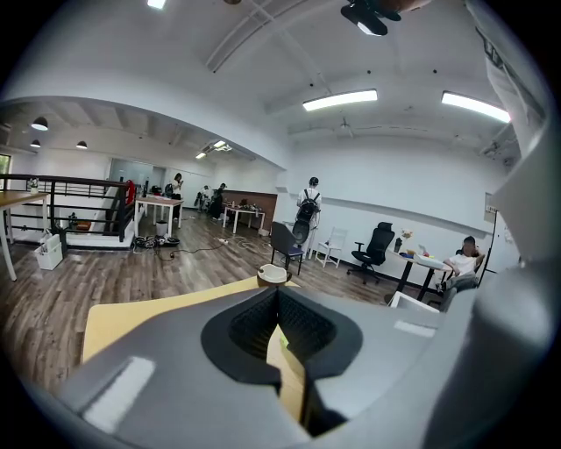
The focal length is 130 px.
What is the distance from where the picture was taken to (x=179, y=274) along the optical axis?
4.669 feet

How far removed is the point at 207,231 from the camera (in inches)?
144.56

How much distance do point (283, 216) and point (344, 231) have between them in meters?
2.15

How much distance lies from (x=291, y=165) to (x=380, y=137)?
8.876ft

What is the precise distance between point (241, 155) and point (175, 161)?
3268mm

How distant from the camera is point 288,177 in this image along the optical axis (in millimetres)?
4122

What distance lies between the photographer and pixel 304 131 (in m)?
3.35

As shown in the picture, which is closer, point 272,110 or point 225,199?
point 272,110

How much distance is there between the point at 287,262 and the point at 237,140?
8.928ft

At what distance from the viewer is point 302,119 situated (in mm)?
3100

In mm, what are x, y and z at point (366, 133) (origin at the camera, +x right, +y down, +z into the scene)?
(2222, -2286, 2619)

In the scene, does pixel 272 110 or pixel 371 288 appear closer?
pixel 371 288

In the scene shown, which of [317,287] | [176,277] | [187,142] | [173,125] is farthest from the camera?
[187,142]

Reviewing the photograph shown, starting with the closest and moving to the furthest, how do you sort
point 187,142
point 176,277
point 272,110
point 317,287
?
point 176,277
point 317,287
point 272,110
point 187,142

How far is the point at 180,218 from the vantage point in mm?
3487

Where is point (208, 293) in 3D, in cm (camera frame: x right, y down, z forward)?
(-25.4, 25.0, 41.1)

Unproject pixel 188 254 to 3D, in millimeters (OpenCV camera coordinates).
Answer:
(-1585, 541, 2016)

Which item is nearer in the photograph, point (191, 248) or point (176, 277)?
point (176, 277)

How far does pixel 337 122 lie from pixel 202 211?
262.57 inches

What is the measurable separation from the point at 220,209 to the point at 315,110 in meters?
5.20

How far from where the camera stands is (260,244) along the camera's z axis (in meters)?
3.67

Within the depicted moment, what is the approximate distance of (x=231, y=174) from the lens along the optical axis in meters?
6.11

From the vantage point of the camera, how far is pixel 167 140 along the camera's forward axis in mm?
4470
